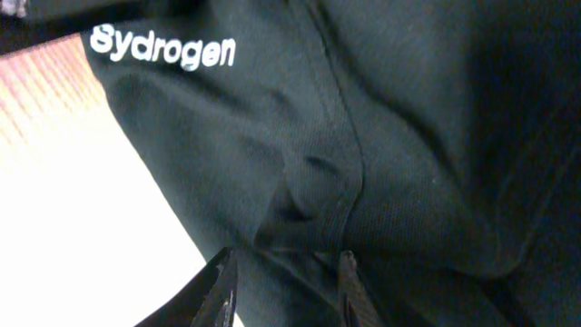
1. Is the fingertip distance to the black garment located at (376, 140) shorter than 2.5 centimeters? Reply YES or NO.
NO
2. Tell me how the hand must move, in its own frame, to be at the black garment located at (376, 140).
right: 3.2 centimeters / up: 3.3 centimeters / forward: 3.0 centimeters
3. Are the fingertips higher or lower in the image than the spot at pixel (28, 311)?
higher
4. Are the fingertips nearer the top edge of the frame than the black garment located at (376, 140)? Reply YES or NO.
NO
